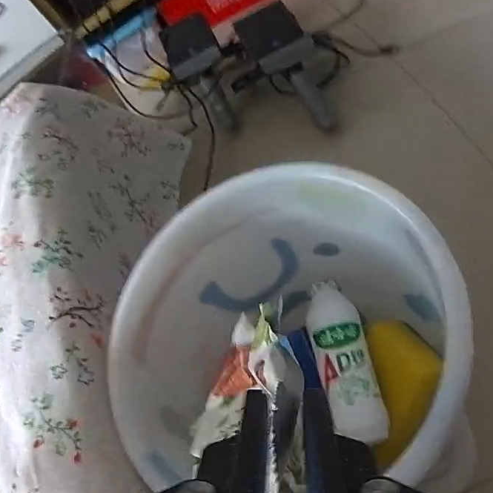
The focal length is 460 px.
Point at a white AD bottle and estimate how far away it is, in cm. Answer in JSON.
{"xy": [346, 367], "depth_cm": 28.6}
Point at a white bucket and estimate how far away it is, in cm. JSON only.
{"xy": [150, 300], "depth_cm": 25.7}
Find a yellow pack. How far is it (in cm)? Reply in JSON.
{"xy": [405, 367], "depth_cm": 28.1}
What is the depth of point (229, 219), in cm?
26.3
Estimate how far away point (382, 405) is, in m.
0.277
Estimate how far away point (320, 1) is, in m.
0.771
